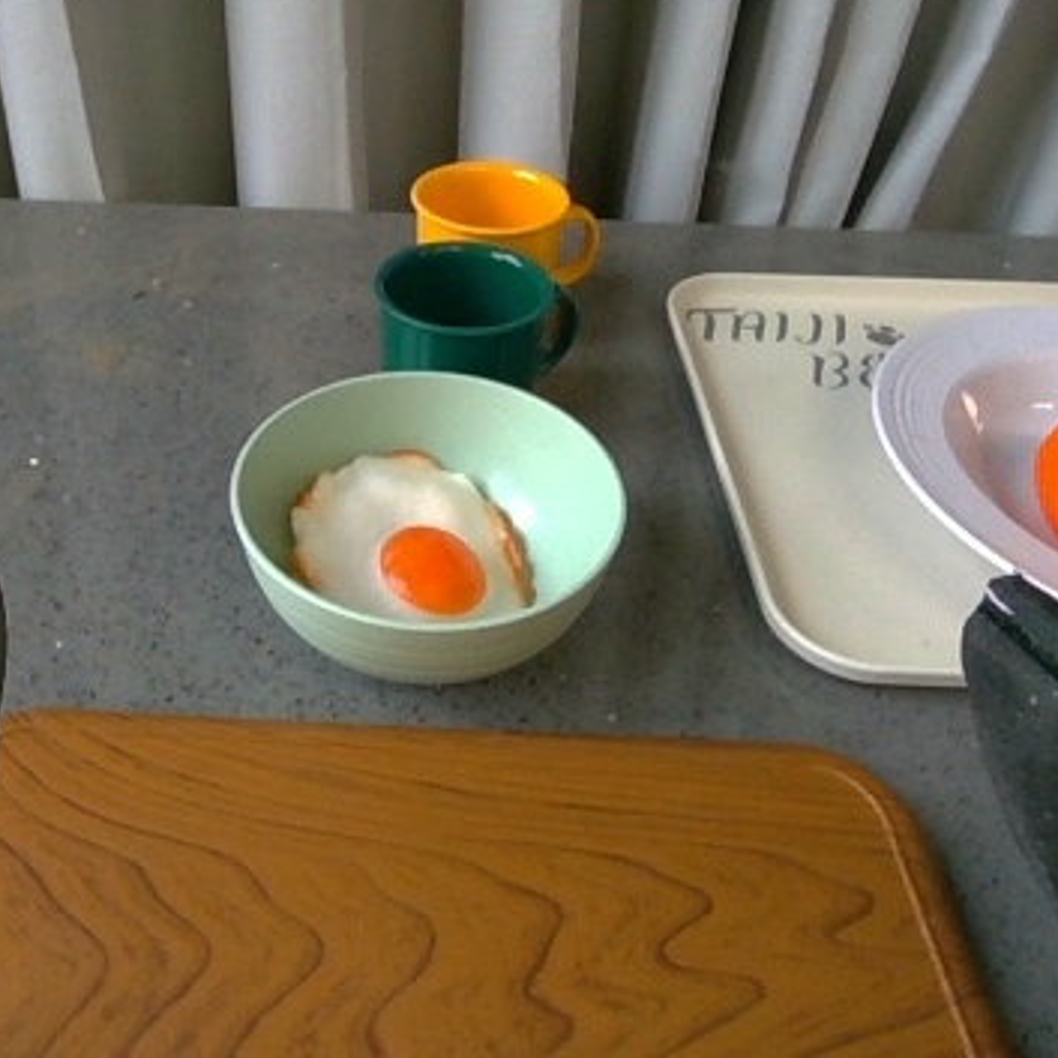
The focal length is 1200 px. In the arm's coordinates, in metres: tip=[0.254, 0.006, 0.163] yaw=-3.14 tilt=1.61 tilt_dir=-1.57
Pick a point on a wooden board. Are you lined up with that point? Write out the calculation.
Wooden board: pixel (430, 894)
Going straight down, the gripper lands: below the picture
Error right in the picture ≈ 0.014 m
Error up in the picture ≈ 0.132 m
Picture right, in the arm's axes = (cos(yaw), sin(yaw)) = (cos(-3.14), sin(-3.14)) = (-1.000, -0.002)
Picture up, in the arm's axes = (-sin(yaw), cos(yaw)) = (0.002, -1.000)
Move = error right × picture right + error up × picture up = 0.014 × (-1.000, -0.002) + 0.132 × (0.002, -1.000) = (-0.014, -0.132) m
Goal = tip + move = (0.254, 0.006) + (-0.014, -0.132) = (0.240, -0.126) m
Length of the move = √((-0.014)² + (-0.132)²) = 0.133 m
Lined up (within 0.02 m)? 0.133 ≥ 0.02, so no
